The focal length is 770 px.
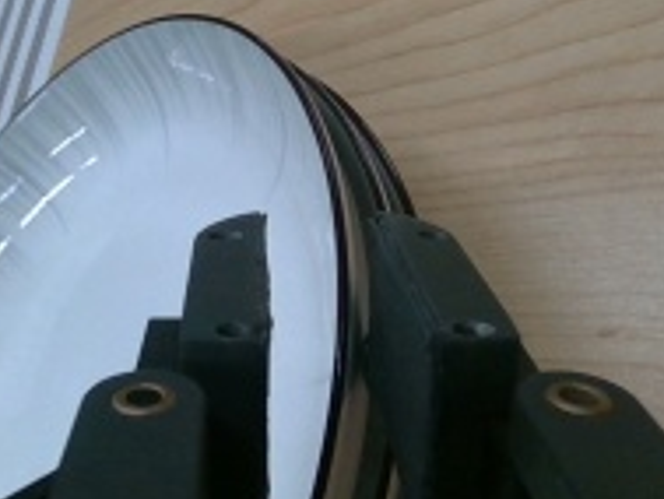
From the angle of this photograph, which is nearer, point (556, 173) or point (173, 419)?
point (173, 419)

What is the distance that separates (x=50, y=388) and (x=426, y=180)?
0.12 m

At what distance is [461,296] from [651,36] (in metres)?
0.10

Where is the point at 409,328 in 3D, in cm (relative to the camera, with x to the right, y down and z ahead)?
(0.8, 0.8, 7.9)

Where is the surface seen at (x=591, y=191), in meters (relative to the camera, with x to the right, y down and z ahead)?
(0.050, -0.011, 0.153)

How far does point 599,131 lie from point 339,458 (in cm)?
9.7

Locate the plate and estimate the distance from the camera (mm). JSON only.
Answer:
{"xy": [128, 216], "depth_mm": 202}

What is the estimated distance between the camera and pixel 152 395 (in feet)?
0.23

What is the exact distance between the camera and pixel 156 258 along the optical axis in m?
0.20

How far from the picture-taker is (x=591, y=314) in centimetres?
14.5

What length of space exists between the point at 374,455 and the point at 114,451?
0.137 feet

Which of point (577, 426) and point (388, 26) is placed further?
point (388, 26)

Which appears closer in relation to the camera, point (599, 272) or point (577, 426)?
point (577, 426)

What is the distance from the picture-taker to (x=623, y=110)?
155 mm

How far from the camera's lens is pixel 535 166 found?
162 mm

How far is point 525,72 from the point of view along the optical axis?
171 millimetres

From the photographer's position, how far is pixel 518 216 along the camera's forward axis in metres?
0.16

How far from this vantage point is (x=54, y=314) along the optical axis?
21.9cm
